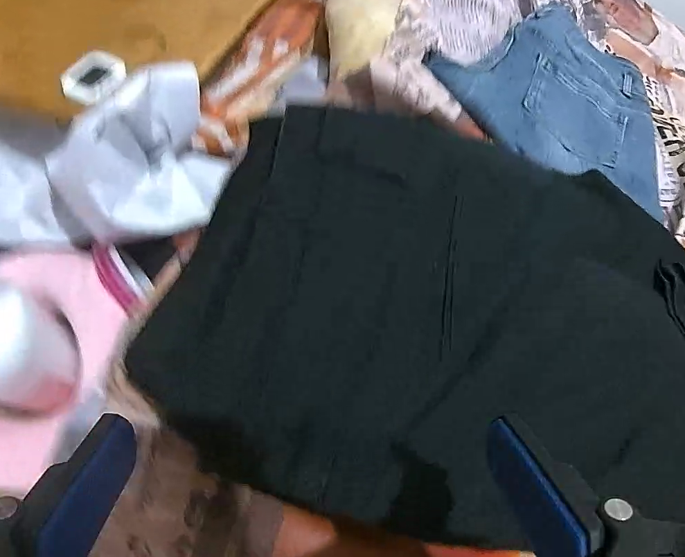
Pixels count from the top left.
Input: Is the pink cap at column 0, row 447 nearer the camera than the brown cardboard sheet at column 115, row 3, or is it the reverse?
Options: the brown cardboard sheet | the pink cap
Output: the pink cap
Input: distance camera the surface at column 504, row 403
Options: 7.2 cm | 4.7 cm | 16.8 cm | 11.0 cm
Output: 16.8 cm
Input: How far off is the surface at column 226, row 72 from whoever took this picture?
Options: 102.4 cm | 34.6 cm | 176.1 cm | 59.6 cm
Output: 34.6 cm
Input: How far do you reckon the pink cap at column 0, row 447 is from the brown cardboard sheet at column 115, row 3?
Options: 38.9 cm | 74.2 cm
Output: 38.9 cm
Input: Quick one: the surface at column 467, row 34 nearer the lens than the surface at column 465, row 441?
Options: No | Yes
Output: No
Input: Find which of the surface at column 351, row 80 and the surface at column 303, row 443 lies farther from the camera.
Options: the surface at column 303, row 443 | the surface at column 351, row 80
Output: the surface at column 351, row 80
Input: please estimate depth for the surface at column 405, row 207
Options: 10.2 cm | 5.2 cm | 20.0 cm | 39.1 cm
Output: 20.0 cm
